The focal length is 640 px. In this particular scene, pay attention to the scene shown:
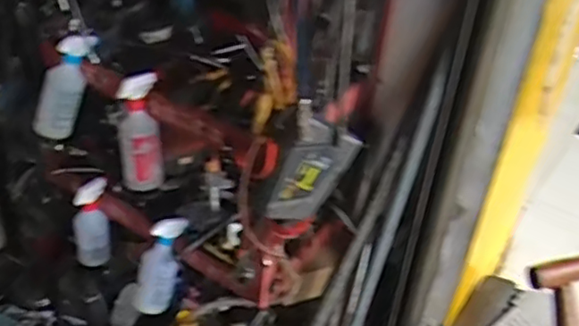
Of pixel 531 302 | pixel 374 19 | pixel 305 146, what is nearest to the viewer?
pixel 305 146

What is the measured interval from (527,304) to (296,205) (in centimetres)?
87.6

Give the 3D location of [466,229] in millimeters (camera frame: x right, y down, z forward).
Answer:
(397, 148, 1437)

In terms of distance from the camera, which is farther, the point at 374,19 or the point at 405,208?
the point at 405,208

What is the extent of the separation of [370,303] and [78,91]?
0.83 metres

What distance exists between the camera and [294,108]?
0.94 meters

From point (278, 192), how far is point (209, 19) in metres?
0.72

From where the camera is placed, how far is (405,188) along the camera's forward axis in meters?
1.28

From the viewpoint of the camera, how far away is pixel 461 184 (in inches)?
54.60

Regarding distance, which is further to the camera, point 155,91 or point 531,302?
point 531,302

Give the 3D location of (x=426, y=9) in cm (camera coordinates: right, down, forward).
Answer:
(24.0, -26.9, 112.8)

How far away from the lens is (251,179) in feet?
3.38

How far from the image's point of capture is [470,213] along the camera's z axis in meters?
1.42

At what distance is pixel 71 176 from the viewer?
61.45 inches

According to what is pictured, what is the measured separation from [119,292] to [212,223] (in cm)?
45.5

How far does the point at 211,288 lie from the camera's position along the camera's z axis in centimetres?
154.2

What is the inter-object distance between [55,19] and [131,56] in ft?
0.61

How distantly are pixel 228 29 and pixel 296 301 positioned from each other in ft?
2.30

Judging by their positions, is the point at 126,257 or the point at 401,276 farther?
the point at 126,257

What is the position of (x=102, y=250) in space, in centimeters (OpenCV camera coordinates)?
(-45.4, 21.2, 153.3)

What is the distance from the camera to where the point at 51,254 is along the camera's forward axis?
5.426 ft

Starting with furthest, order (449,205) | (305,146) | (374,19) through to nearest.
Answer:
(449,205), (374,19), (305,146)

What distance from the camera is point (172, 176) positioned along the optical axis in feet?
4.94
